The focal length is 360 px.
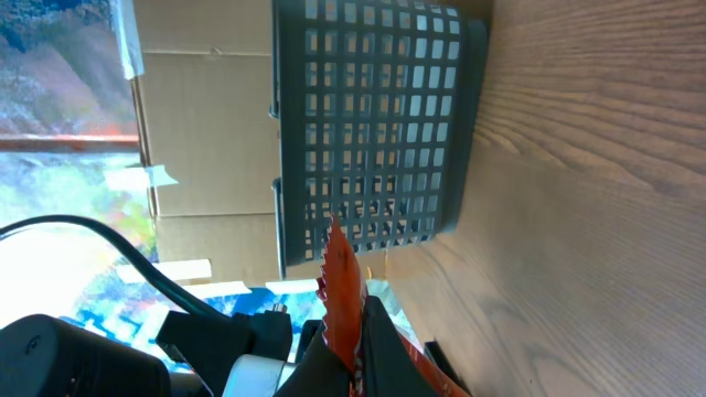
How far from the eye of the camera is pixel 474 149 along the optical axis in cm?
51.1

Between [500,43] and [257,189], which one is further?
[257,189]

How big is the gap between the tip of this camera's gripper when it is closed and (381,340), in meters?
0.028

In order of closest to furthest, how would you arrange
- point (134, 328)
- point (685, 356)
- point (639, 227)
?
point (685, 356), point (639, 227), point (134, 328)

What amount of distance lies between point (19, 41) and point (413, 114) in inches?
35.19

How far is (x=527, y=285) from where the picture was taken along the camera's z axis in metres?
0.403

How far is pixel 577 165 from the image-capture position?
1.071 ft

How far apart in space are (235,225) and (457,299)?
596 millimetres

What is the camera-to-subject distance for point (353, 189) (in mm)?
494

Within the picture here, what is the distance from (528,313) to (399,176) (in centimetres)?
23.2

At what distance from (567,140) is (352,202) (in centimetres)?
26.9

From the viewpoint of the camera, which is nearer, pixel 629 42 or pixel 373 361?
pixel 373 361

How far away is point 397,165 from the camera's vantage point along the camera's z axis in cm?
49.8

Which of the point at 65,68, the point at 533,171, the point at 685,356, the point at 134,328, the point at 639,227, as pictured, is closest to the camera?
the point at 685,356

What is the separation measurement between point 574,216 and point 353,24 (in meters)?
0.309

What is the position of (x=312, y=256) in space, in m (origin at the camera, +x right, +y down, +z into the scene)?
(-0.054, 0.088, 0.526)

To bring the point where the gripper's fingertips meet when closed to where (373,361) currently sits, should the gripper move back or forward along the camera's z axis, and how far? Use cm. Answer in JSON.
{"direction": "back", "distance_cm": 3.1}

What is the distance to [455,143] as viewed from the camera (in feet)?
1.664

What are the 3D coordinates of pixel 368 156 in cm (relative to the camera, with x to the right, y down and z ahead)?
(2.6, -5.5, 48.1)

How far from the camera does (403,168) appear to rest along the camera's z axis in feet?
1.643

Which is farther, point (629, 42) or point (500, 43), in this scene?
point (500, 43)

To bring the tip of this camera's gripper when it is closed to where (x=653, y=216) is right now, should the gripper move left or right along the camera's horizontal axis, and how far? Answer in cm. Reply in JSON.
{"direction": "right", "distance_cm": 22.2}

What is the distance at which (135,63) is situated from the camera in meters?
0.799

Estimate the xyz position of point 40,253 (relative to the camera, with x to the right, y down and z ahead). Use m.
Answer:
(-0.772, 0.141, 0.884)

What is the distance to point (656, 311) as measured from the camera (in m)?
0.258

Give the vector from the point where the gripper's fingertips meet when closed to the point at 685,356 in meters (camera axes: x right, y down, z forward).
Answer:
(0.227, 0.073, 0.146)

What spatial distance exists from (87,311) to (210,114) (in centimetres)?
62.7
